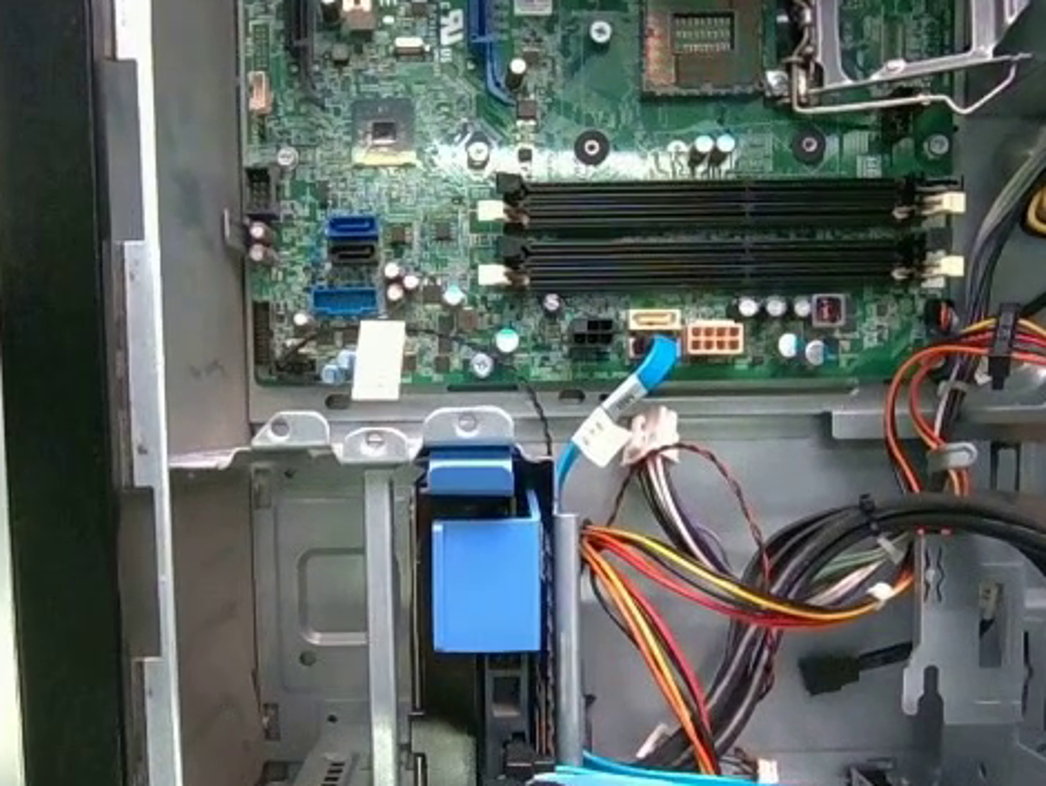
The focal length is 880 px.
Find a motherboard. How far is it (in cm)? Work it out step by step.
Position in the image: (524, 148)
Opposite edges: (245, 162), (951, 162)
Apparent size = 951 - 245 = 706 px
Real size ≈ 24.4 cm
Depth = focal length * real size / apparent size = 880 * 24.4 / 706 = 30.4 cm
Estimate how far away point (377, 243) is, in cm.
30.1
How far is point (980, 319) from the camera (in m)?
0.292
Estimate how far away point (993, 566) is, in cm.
26.9
